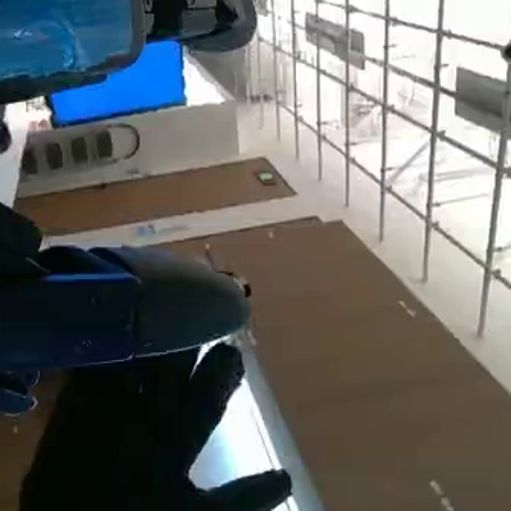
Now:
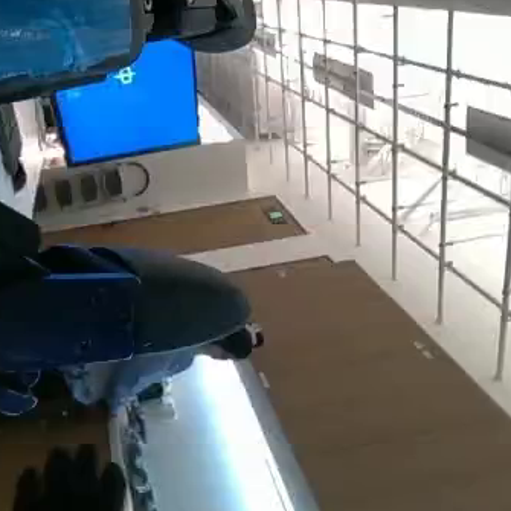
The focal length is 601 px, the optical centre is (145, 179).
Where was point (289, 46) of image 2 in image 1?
[281, 6]
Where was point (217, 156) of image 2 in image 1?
[208, 117]
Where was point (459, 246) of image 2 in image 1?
[446, 206]
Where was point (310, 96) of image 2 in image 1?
[301, 57]
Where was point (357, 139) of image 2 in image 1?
[348, 100]
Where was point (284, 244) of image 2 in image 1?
[273, 205]
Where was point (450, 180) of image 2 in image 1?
[439, 142]
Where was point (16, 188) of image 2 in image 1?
[0, 149]
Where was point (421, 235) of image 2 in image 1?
[409, 196]
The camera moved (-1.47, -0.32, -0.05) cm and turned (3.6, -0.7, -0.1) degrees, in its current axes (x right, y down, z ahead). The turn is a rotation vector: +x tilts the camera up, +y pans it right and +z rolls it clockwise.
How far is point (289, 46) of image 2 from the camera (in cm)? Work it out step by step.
Same point in image 1: (281, 6)
Lens distortion: small
Corrected for the turn = (281, 6) rotated by (-3.6, 0.7, 0.1) degrees = (287, 46)
Shift in x = 287 - 289 = -2 px, too small to triangulate
Depth ≈ 501.6 cm
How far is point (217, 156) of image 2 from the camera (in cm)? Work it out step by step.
Same point in image 1: (208, 117)
Lens distortion: small
Corrected for the turn = (208, 117) rotated by (-3.6, 0.7, 0.1) degrees = (215, 155)
Shift in x = 215 - 217 = -2 px, too small to triangulate
Depth ≈ 536.1 cm
